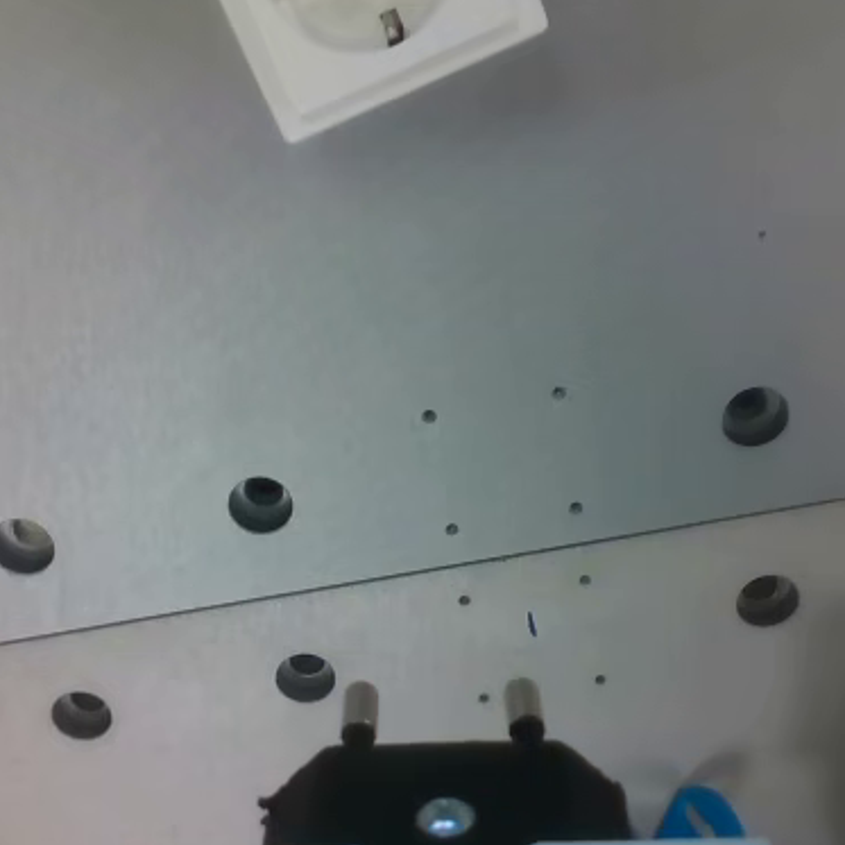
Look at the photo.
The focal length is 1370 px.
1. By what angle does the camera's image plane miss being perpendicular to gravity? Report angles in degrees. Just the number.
24
